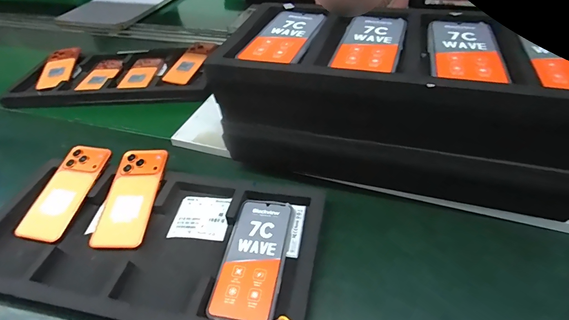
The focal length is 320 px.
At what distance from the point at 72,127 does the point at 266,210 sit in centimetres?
48.9

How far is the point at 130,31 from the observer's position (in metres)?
1.054

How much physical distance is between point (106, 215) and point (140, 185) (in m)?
0.063

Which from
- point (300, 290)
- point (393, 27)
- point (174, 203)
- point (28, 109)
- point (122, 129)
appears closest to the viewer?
point (300, 290)

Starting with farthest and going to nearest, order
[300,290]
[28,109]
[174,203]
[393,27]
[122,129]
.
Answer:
[28,109] → [122,129] → [174,203] → [393,27] → [300,290]

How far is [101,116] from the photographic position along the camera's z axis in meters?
0.719

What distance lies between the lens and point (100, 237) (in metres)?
0.464

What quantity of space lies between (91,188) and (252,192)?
0.840 ft

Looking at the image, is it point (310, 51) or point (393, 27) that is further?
point (393, 27)

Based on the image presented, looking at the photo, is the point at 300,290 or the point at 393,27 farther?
the point at 393,27

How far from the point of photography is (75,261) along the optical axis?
0.456 meters

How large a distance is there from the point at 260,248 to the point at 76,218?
0.952 ft

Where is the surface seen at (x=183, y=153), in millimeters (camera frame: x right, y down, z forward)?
(-188, -12, 603)

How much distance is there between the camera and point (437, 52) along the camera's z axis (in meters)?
0.391

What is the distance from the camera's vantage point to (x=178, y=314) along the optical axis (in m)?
0.372

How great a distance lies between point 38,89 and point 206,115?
0.465 m

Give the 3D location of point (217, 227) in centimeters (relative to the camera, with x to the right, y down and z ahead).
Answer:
(-9.7, 9.8, 46.9)

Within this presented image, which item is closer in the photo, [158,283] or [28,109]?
[158,283]

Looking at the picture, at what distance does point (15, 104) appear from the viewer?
749 mm

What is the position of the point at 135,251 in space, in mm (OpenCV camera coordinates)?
(-208, 128, 458)

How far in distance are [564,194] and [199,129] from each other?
55.8cm

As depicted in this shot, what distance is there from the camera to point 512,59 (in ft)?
1.175

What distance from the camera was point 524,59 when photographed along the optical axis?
0.348 meters
